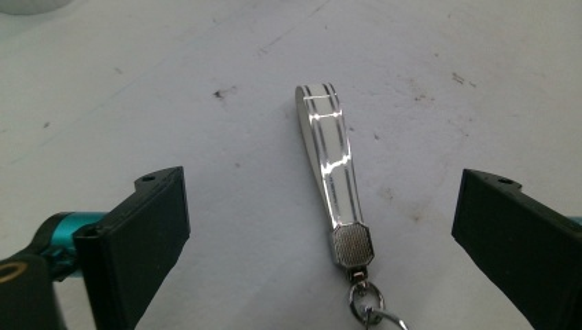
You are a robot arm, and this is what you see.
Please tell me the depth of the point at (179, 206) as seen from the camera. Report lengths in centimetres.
Approx. 9.0 centimetres.
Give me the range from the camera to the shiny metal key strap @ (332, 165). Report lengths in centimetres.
Approx. 13.7 centimetres.
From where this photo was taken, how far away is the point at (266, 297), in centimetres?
Approx. 12.6 centimetres.
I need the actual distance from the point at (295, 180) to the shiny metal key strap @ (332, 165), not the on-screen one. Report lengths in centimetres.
Approx. 2.2 centimetres.
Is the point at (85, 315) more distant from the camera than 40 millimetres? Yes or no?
Yes.
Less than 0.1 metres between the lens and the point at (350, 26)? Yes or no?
No.
